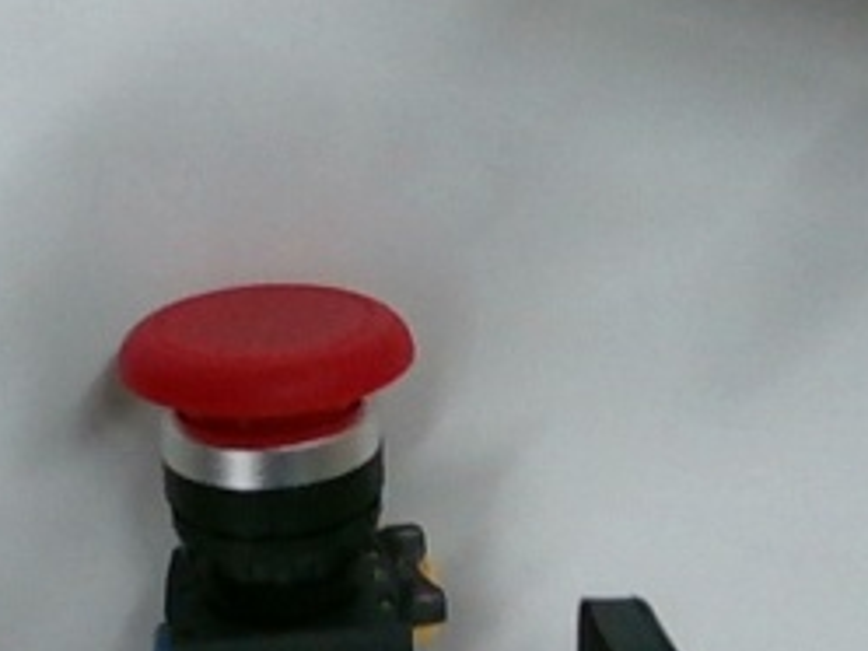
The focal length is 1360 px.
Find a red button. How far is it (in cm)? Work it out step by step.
Position in the image: (257, 365)
Edges: (120, 365), (407, 365)
Apparent size = 407 - 120 = 287 px
Real size ~ 4.0 cm
Depth = focal length * real size / apparent size = 1360 * 4.0 / 287 = 19.0 cm
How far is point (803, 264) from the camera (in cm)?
21.0
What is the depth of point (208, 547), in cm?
19.1
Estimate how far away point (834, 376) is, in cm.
21.3
